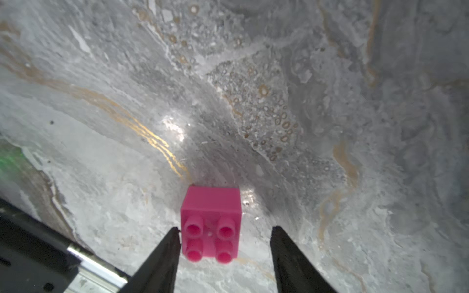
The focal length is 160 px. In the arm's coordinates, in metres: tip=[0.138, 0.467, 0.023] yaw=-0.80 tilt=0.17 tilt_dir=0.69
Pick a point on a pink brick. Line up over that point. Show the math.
Pink brick: pixel (210, 209)
Where the gripper would land: (228, 237)
Offset right in the picture ≈ -0.009 m
Offset up in the picture ≈ 0.023 m
Picture right, in the arm's axes = (cos(yaw), sin(yaw)) = (cos(-0.80), sin(-0.80)) = (0.697, -0.717)
Picture up, in the arm's axes = (-sin(yaw), cos(yaw)) = (0.717, 0.697)
Move = offset right · picture right + offset up · picture up = -0.009 · (0.697, -0.717) + 0.023 · (0.717, 0.697) = (0.010, 0.022) m
New position = tip + move = (0.138, 0.467) + (0.010, 0.022) = (0.148, 0.489) m
Length of the move = √(0.010² + 0.022²) = 0.024 m
Lined up already (within 0.02 m)? 0.024 ≥ 0.02, so no
